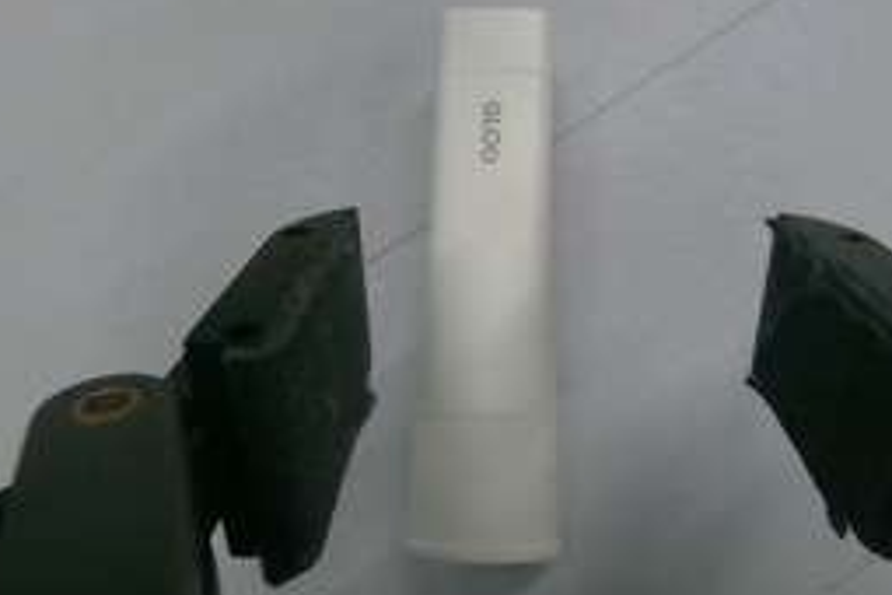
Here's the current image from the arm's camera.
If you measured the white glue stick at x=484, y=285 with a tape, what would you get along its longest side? 8.9 centimeters
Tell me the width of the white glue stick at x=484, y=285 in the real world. 2.0 centimeters
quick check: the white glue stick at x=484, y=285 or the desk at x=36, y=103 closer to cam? The white glue stick
